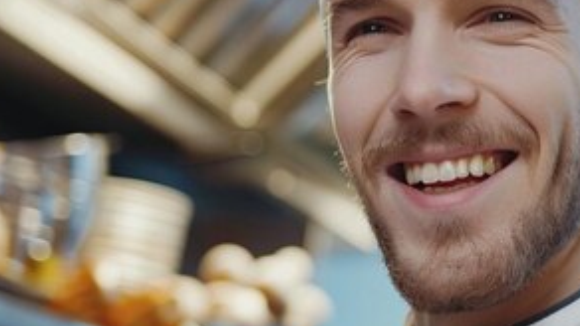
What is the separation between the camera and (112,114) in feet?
8.48

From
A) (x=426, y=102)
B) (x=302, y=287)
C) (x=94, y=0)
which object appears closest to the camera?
(x=426, y=102)

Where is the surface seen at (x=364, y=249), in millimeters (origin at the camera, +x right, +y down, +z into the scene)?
(190, 220, 3320)

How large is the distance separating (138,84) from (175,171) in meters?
0.41

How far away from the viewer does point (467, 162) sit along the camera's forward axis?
1.05m

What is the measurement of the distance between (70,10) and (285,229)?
3.49ft

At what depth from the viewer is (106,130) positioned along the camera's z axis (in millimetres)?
2661

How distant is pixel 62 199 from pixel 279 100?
27.3 inches

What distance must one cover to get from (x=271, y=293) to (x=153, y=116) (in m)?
0.43

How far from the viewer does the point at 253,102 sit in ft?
9.00

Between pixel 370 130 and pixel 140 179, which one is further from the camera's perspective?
pixel 140 179

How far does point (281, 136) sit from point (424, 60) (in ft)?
5.76

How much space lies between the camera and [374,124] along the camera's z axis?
3.57ft

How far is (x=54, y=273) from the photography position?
2.12 metres

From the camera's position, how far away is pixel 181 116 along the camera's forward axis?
8.70 feet

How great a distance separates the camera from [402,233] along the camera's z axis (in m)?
1.07

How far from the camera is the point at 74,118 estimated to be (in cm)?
261

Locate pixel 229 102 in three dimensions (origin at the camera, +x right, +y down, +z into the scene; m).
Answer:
(-0.12, -0.13, 2.71)

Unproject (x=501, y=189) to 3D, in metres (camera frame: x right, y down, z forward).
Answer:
(0.17, 0.02, 1.04)

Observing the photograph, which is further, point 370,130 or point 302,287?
point 302,287

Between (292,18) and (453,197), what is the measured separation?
63.5 inches

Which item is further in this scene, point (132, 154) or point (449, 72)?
point (132, 154)

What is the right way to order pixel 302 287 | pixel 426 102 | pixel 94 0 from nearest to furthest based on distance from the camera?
pixel 426 102, pixel 94 0, pixel 302 287
